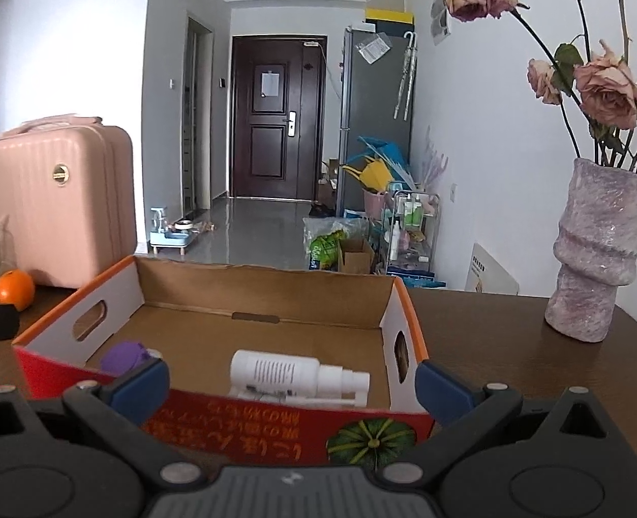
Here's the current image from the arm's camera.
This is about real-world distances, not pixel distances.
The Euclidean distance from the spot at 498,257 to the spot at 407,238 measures 0.77m.
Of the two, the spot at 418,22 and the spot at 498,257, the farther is the spot at 418,22.
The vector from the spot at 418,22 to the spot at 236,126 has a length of 2.78m.
